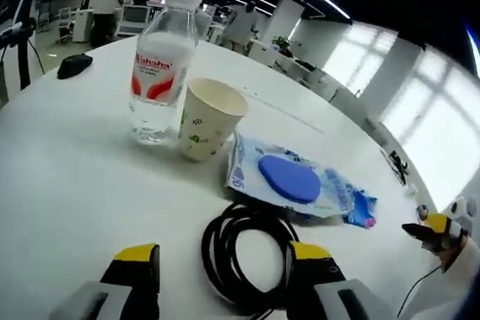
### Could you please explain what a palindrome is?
A palindrome is a word or phrase that reads the same forwards and backwards, such as "level".

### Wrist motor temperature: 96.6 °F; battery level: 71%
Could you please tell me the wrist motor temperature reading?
96.6 °F.

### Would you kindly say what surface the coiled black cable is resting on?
A white tabletop.

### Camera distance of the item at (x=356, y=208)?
roughly 27.9 cm

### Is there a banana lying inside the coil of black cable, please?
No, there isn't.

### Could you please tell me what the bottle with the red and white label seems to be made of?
It seems to be made of clear plastic.

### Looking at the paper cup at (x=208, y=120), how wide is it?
roughly 5.6 cm

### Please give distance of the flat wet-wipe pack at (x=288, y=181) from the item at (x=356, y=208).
roughly 19.5 cm

